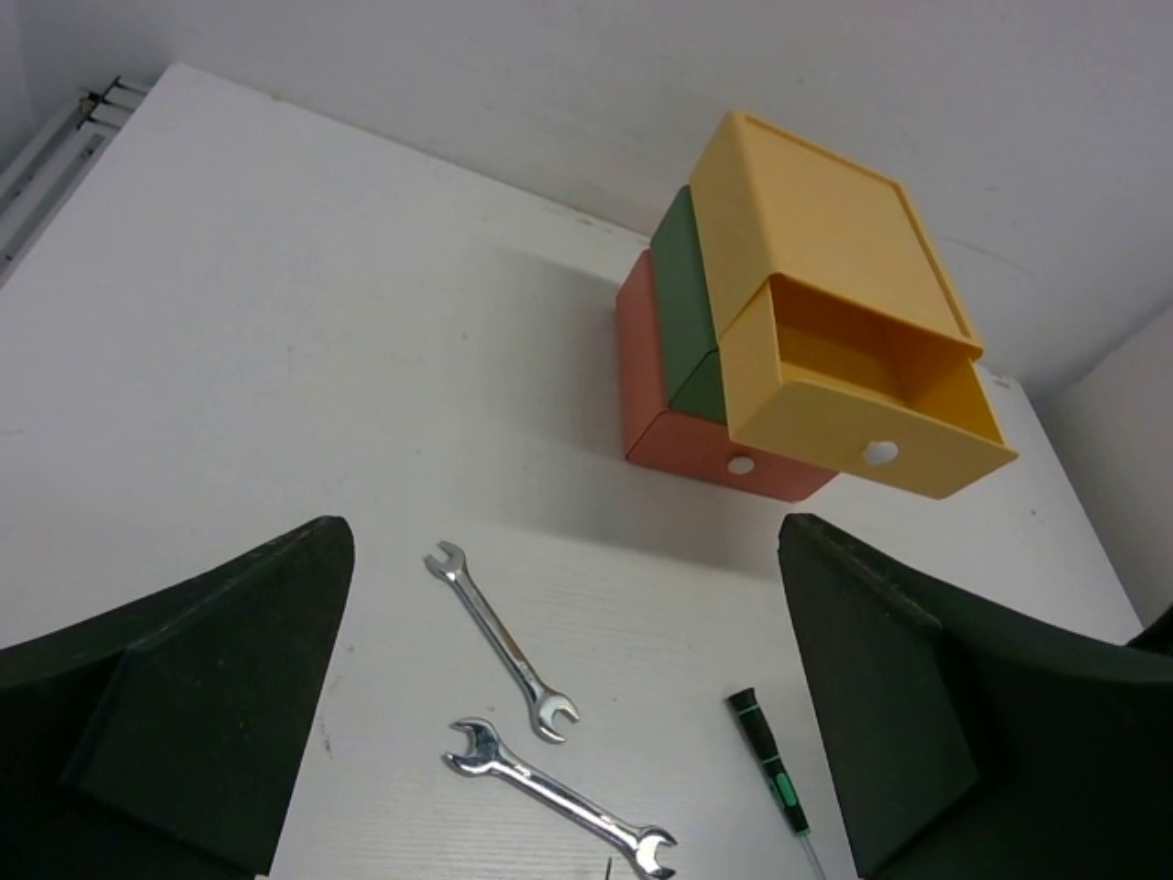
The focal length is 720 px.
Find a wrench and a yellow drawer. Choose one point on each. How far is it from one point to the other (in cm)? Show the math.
Wrench: at (543, 697), depth: about 44.8 cm
Yellow drawer: at (820, 411), depth: about 41.8 cm
Gap across the image: about 24.1 cm
Depth gap = 44.8 - 41.8 = 3.0 cm
Distance = sqrt(gap across the image^2 + depth gap^2) = sqrt(24.1^2 + 3.0^2) = 24.3 cm
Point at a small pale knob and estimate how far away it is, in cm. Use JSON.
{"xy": [882, 450], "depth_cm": 44.7}
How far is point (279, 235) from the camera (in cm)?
58.9
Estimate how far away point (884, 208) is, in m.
0.577
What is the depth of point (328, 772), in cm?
37.9
